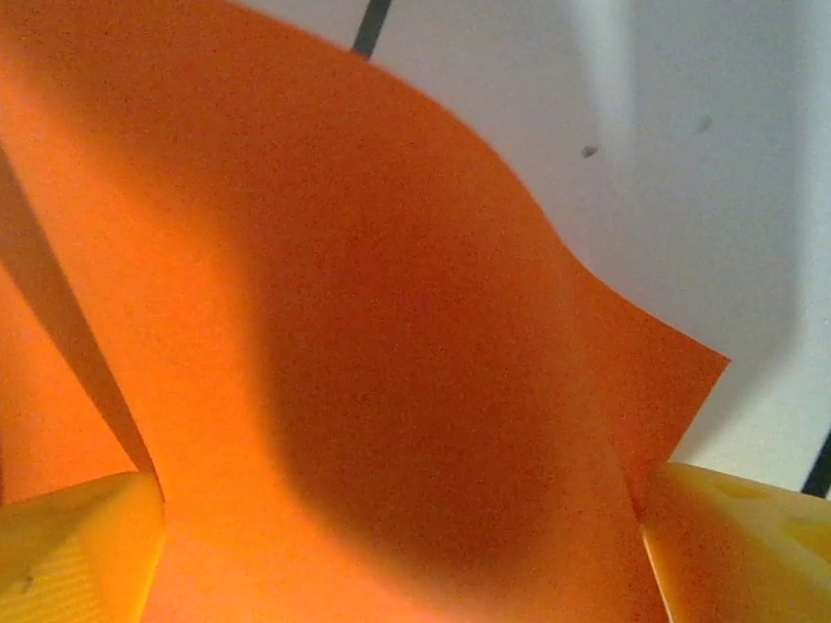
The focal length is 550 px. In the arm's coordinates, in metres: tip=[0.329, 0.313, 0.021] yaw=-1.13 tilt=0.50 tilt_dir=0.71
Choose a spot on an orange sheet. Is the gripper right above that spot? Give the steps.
Orange sheet: pixel (398, 416)
Where the gripper would land: (403, 487)
Error right in the image ≈ -0.001 m
Error up in the image ≈ 0.013 m
Image right, in the arm's axes = (cos(yaw), sin(yaw)) = (cos(-1.13), sin(-1.13)) = (0.427, -0.904)
Image up, in the arm's axes = (-sin(yaw), cos(yaw)) = (0.904, 0.427)
Move = error right · image right + error up · image up = -0.001 · (0.427, -0.904) + 0.013 · (0.904, 0.427) = (0.011, 0.006) m
Target = tip + move = (0.329, 0.313) + (0.011, 0.006) = (0.340, 0.319) m
Length of the move = √(0.011² + 0.006²) = 0.013 m
Lined up (within 0.02 m)? 0.013 < 0.02, so yes
